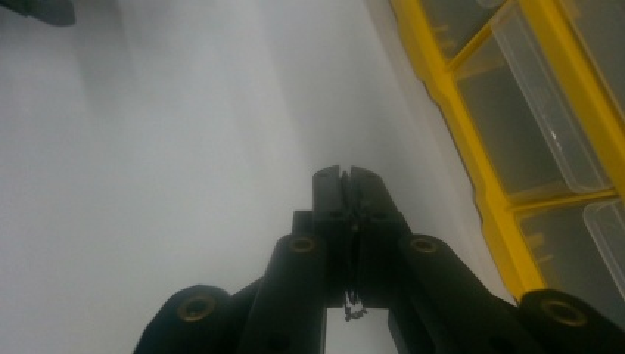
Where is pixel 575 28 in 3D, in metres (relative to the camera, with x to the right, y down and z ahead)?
(0.134, -0.075, 0.162)

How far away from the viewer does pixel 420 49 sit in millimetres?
270

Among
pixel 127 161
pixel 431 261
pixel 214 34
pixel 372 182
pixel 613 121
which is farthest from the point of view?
pixel 214 34

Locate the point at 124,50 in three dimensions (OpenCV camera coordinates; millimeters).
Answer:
(-159, -106, 269)

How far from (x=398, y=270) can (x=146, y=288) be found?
221 millimetres

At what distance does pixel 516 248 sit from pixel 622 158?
0.102 m

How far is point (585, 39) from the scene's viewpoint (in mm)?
159

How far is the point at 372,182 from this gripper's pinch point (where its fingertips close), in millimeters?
23

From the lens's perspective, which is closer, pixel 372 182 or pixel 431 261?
pixel 431 261

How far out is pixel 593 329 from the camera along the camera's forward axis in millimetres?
51

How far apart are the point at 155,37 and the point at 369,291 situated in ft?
0.942

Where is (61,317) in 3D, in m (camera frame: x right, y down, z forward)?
(-0.175, 0.099, 0.222)

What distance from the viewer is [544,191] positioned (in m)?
0.206

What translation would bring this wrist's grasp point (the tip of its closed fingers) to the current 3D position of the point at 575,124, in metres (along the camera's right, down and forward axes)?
(0.132, -0.034, 0.058)

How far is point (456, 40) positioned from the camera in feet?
0.800

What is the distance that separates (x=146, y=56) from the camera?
270mm

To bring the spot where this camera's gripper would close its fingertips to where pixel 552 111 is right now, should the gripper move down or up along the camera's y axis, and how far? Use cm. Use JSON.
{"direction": "up", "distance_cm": 4.3}

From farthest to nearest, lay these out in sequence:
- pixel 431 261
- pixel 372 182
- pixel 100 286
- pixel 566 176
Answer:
1. pixel 100 286
2. pixel 566 176
3. pixel 372 182
4. pixel 431 261

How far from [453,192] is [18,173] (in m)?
0.341

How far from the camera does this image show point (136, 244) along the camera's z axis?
9.30 inches

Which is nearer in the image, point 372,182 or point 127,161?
point 372,182

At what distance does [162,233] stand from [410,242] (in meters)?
0.217

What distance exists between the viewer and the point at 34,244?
231 millimetres

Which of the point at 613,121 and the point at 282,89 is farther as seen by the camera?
the point at 282,89

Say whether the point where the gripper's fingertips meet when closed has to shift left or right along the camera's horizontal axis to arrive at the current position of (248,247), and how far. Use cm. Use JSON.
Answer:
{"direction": "left", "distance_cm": 5.7}

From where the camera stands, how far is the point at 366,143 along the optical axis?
0.884 ft

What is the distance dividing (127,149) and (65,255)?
8.8 cm
